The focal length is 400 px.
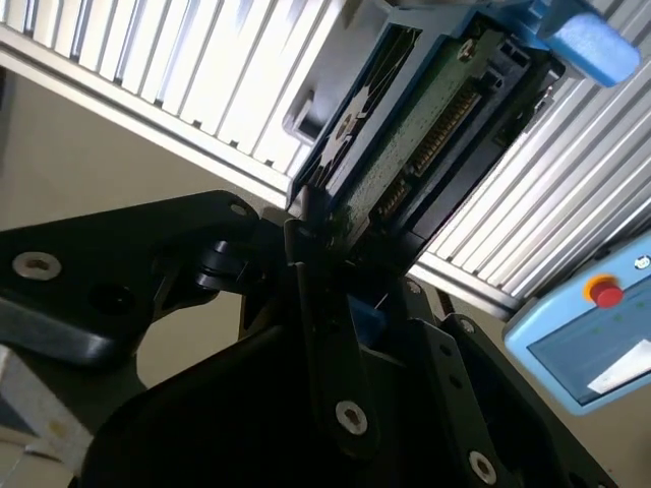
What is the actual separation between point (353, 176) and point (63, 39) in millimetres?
372

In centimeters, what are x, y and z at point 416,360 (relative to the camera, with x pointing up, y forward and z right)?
(-2.7, 9.3, 2.1)

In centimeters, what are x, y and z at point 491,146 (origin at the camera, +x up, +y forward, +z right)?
(2.5, 10.6, 4.4)

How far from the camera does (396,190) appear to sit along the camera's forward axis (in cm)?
11.7

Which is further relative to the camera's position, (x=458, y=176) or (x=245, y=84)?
(x=245, y=84)

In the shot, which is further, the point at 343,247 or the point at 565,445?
the point at 343,247

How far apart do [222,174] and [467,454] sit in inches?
15.76

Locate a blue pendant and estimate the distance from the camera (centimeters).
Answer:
(590,337), 49.3 centimeters

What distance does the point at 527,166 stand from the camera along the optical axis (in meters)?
0.412

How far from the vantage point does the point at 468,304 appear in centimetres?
51.2

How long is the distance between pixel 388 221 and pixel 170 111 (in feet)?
1.151

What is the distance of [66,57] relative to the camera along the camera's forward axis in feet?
1.231

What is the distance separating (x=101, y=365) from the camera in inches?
2.56

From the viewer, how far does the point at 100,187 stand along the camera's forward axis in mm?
1309

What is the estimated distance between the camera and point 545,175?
1.365 feet

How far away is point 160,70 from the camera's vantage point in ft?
1.241

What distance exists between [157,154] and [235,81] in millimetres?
966

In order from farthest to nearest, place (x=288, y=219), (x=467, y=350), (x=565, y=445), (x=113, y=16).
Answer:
(x=113, y=16)
(x=288, y=219)
(x=467, y=350)
(x=565, y=445)
